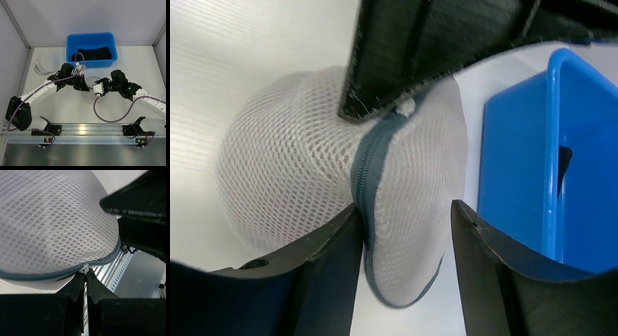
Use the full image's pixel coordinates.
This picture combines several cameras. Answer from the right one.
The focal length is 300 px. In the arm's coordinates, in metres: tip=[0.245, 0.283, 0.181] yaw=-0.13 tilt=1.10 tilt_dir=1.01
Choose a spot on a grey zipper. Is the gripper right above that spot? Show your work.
Grey zipper: at (370, 158)
Going straight down, the gripper lands at: (407, 209)
Error right in the image ~ -0.024 m
Error up in the image ~ 0.023 m
Image right, in the arm's axes = (cos(yaw), sin(yaw)) = (cos(-0.13), sin(-0.13)) = (0.992, -0.130)
Image up, in the arm's axes = (-sin(yaw), cos(yaw)) = (0.130, 0.992)
Move = error right * image right + error up * image up = -0.024 * (0.992, -0.130) + 0.023 * (0.130, 0.992) = (-0.021, 0.026) m
Goal = tip + move = (0.245, 0.283) + (-0.021, 0.026) = (0.224, 0.309) m
Distance to move = sqrt((-0.021)**2 + 0.026**2) = 0.033 m
Lined up (within 0.02 m)? 0.033 >= 0.02, so no
